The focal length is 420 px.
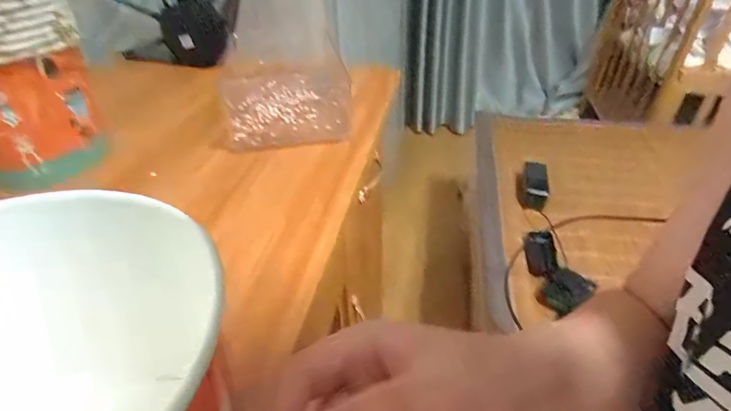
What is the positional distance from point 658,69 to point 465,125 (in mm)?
962

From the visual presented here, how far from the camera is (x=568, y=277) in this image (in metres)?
0.767

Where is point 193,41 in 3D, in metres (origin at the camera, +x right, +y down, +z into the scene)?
(-0.317, -0.303, 0.776)

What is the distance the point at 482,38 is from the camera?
187.5 cm

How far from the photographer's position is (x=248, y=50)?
28.42 inches

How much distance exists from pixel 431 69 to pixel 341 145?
5.006 ft

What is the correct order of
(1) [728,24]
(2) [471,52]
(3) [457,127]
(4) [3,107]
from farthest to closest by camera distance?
(3) [457,127] → (2) [471,52] → (1) [728,24] → (4) [3,107]

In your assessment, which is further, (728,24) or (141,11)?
(728,24)

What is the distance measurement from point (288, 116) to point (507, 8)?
5.206 ft

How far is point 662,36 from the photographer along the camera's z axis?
1.274 meters

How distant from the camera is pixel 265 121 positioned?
0.572m

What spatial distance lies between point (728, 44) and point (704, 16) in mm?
104

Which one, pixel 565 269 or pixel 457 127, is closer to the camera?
pixel 565 269

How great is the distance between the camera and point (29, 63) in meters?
0.386

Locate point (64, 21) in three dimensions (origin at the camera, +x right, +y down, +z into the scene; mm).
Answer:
(-295, -180, 413)

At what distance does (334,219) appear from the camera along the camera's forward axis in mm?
405

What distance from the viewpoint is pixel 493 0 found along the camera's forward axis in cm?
181.1

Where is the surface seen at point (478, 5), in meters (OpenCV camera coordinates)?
(0.475, -0.842, 1.775)

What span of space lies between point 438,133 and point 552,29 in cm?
66.8

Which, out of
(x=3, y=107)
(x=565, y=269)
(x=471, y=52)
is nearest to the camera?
(x=3, y=107)

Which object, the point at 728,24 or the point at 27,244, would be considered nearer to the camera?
the point at 27,244

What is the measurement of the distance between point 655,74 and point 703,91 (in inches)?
5.24

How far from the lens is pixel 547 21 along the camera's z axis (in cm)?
179.0
